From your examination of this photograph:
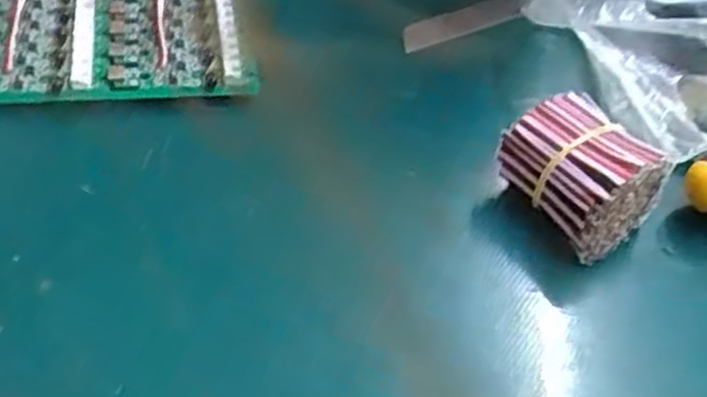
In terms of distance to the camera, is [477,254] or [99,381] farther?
[477,254]

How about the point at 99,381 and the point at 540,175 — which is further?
the point at 540,175

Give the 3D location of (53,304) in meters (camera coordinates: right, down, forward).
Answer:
(-0.103, 0.036, 0.275)

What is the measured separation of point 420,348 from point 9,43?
218 mm

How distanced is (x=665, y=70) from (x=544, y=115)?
0.284 ft

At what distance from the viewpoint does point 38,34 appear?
35.3 cm

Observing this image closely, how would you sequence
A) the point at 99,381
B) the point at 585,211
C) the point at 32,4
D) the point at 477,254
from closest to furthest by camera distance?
1. the point at 99,381
2. the point at 585,211
3. the point at 477,254
4. the point at 32,4

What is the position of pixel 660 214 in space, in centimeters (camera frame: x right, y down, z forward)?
(12.7, 0.7, 34.3)

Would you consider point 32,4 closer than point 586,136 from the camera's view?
No

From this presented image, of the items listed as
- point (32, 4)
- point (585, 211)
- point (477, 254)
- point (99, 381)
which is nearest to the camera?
point (99, 381)

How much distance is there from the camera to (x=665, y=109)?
32.6 cm

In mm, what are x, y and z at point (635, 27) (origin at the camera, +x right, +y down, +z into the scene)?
(126, -76, 369)

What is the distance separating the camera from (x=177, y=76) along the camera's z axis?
13.66 inches

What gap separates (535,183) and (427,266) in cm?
5.1

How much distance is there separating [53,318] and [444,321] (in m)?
0.134

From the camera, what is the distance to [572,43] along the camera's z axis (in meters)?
0.391

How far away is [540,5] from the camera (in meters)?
0.371

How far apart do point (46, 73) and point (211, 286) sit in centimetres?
12.3

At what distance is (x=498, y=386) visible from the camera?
0.267 metres

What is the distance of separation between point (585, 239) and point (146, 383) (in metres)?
0.159

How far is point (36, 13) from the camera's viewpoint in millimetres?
365

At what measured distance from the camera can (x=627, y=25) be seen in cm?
36.8

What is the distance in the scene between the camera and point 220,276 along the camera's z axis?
294mm
